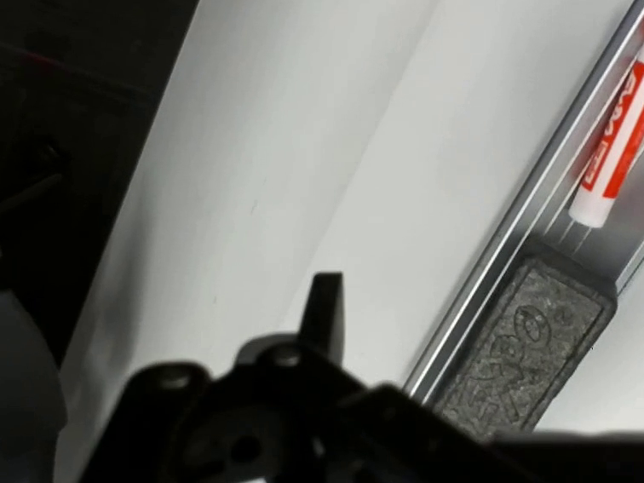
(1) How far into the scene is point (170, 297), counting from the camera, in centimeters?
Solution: I'd estimate 88.4 centimetres.
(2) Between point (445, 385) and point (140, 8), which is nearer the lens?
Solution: Closer: point (445, 385)
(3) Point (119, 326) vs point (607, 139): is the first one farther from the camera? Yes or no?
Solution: Yes.
